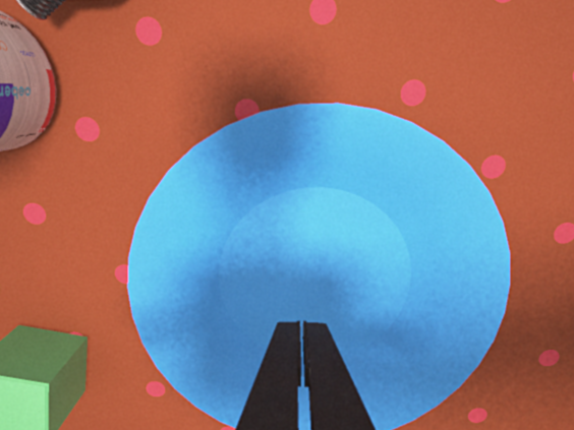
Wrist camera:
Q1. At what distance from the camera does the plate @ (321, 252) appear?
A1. 16.6 centimetres

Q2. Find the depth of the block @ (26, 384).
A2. 15.3 centimetres

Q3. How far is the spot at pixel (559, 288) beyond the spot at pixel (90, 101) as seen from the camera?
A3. 2.5 centimetres

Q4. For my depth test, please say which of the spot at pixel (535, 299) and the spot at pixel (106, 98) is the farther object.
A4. the spot at pixel (535, 299)

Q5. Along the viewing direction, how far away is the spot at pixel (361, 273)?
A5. 16.9 centimetres

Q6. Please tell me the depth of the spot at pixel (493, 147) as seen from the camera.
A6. 15.6 centimetres

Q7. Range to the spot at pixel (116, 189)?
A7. 16.2 centimetres

